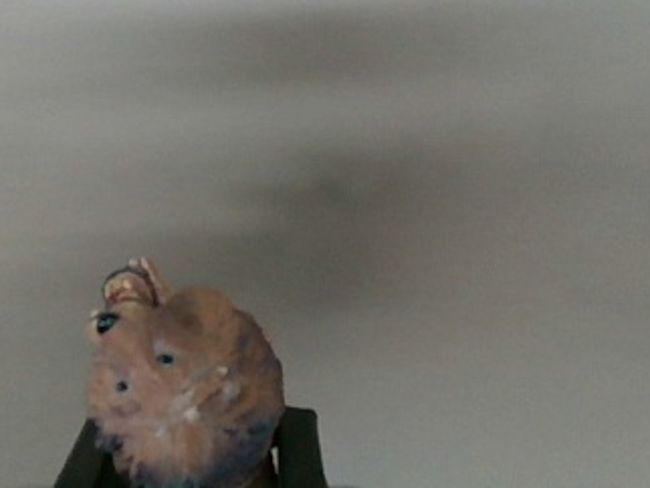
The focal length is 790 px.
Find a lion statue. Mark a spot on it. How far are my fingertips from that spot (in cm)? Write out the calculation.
Where the fingertips would meet: at (199, 455), depth ≈ 16.4 cm
Lion statue: at (182, 398), depth ≈ 12.7 cm
Forward = object depth - fingertip depth = 12.7 - 16.4 = -3.7 cm
Right of the fingertips ≈ 0.0 cm
Down from the fingertips ≈ -2.3 cm
Distance = √(forward² + right² + down²) = √((-3.7)² + 0.0² + (-2.3)²) = 4.4 cm
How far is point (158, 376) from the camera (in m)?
0.13
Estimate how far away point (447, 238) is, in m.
0.32
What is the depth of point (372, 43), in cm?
29.7
